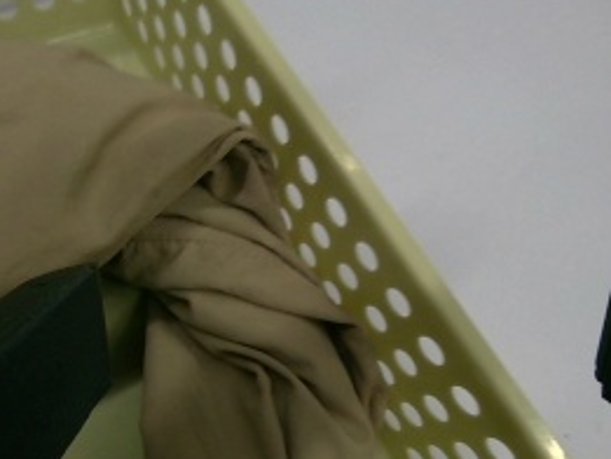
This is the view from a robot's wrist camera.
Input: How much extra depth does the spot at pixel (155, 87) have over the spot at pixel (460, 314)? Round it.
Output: 3 cm.
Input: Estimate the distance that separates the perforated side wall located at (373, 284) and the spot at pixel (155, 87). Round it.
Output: 9 cm.
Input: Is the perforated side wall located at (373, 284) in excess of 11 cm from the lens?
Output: Yes.
